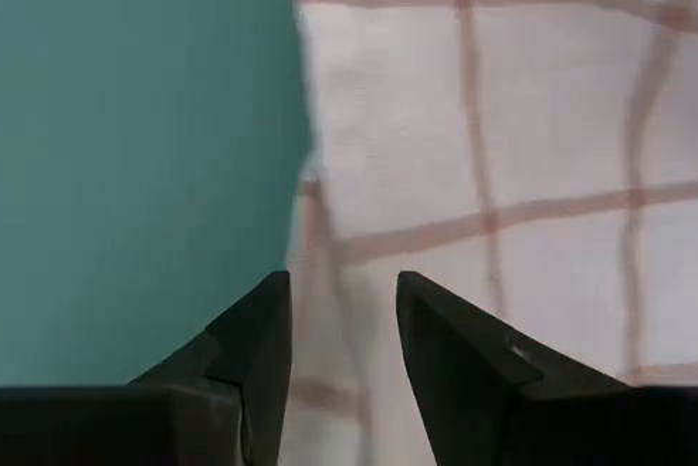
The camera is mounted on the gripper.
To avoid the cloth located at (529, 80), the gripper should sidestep left.
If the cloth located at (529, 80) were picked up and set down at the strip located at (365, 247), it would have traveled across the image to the left.
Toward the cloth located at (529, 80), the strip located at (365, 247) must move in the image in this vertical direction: up.
